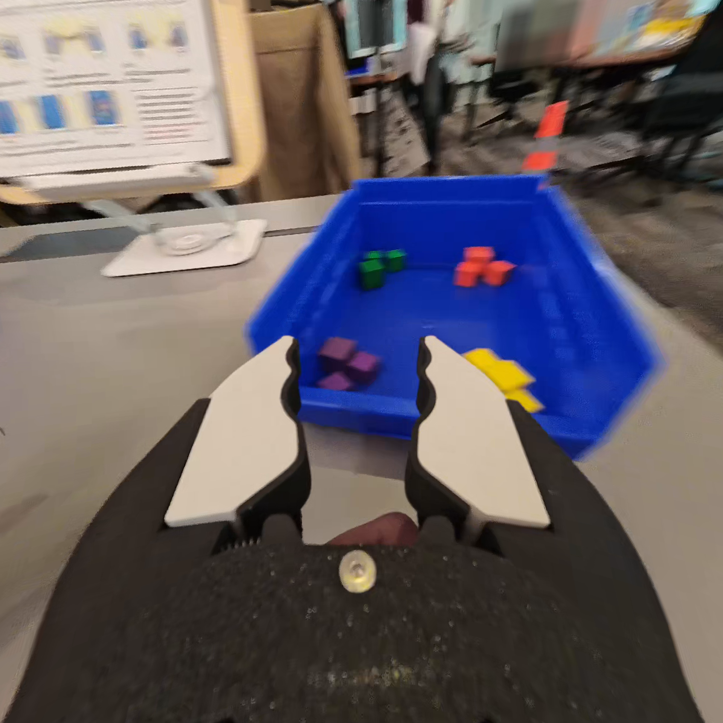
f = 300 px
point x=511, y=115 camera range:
3.72 m
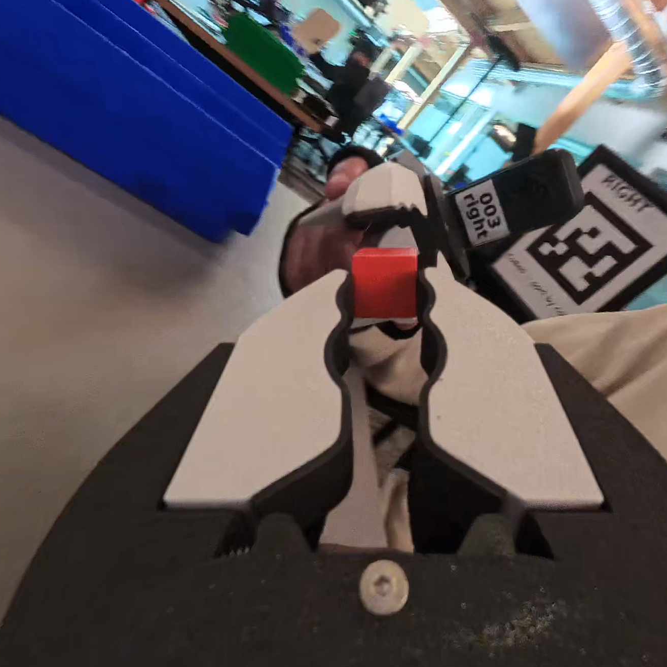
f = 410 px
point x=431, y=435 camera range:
0.07 m
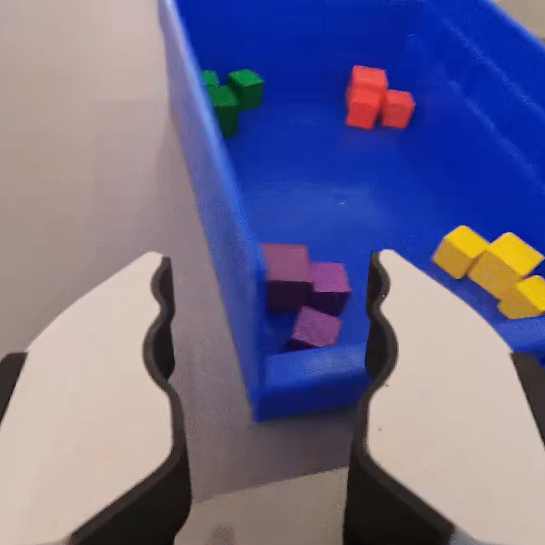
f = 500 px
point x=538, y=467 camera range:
0.07 m
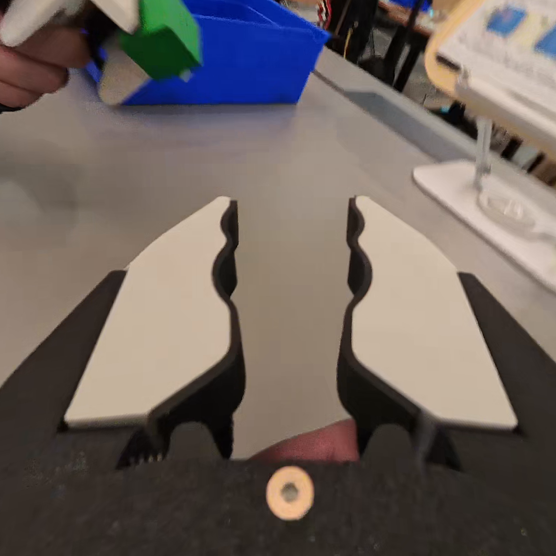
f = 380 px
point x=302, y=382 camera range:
0.23 m
